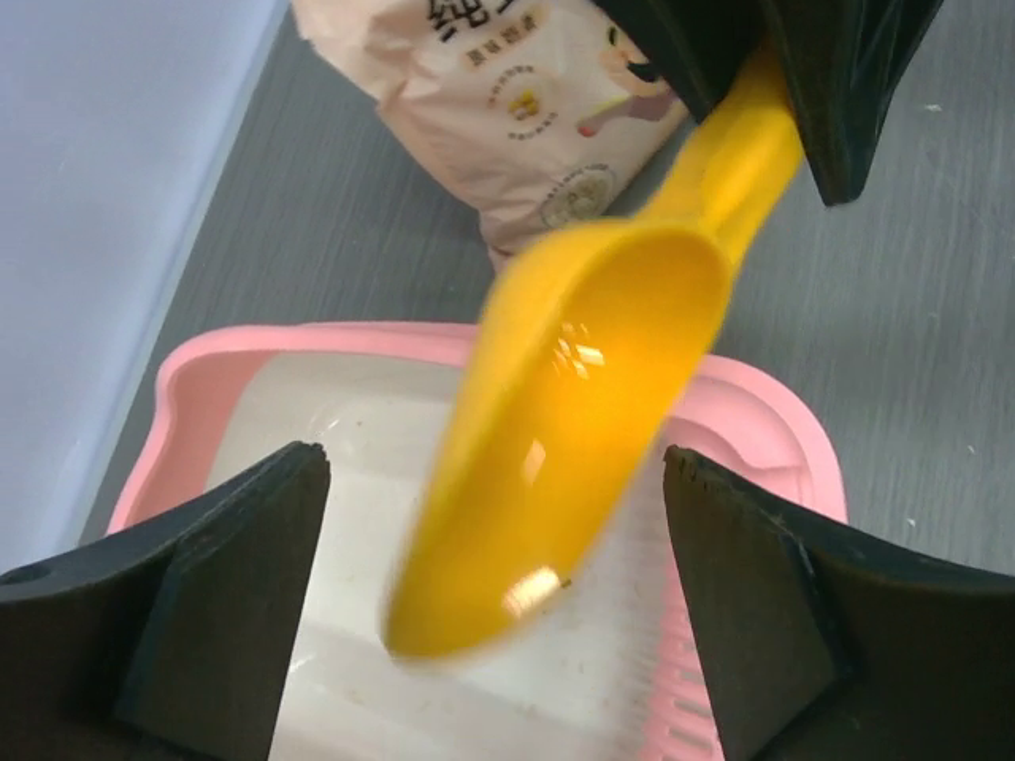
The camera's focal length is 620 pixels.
Depth check: which is nearer the camera, the yellow scoop or the bag? yellow scoop
What's the span of the yellow scoop along its longest direction, in cm? Digits only. 17.7
For the log: distance between the litter box near <600, 682> and the yellow scoop near <600, 324>, in cm? Digits only. 27.1
